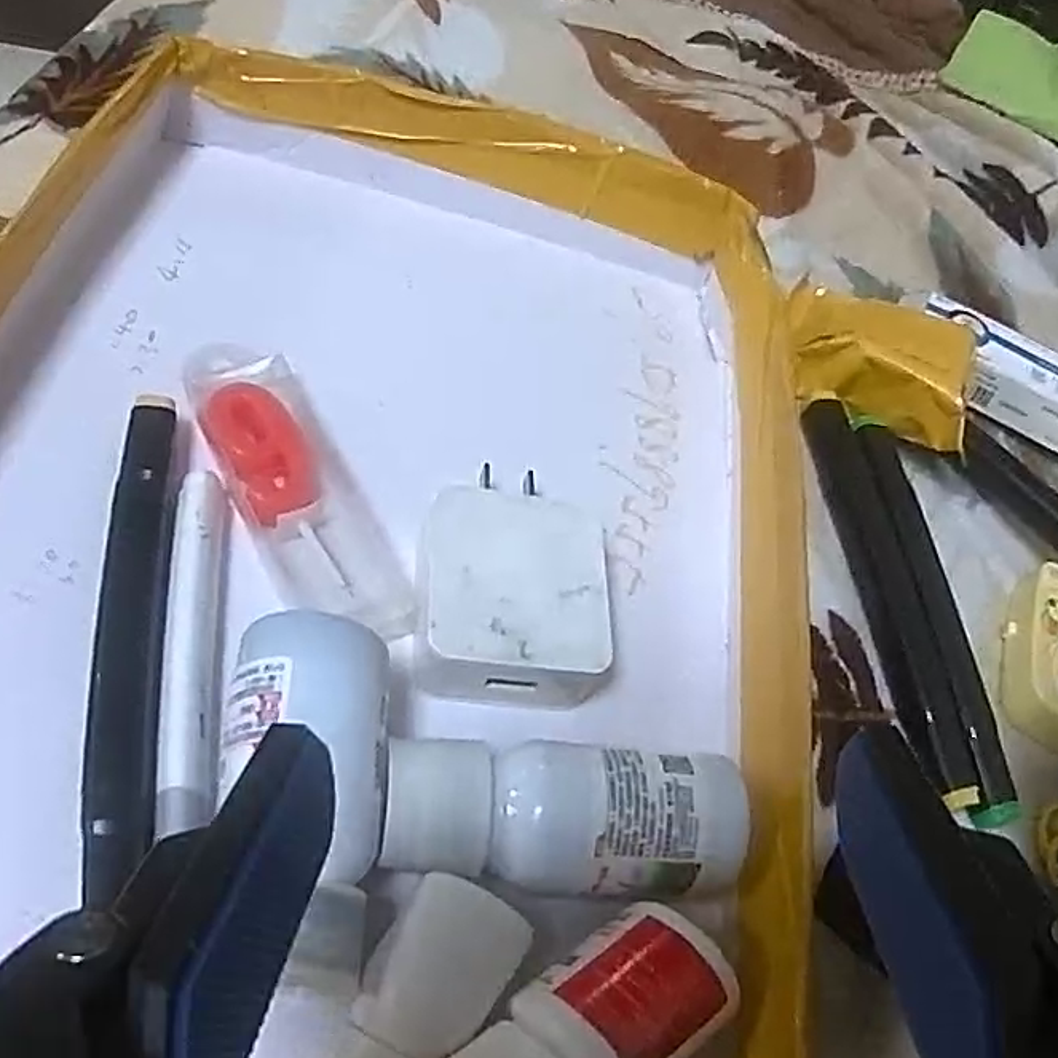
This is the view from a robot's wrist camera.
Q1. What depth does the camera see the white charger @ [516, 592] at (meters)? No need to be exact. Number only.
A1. 0.23

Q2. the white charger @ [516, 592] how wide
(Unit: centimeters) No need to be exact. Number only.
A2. 5

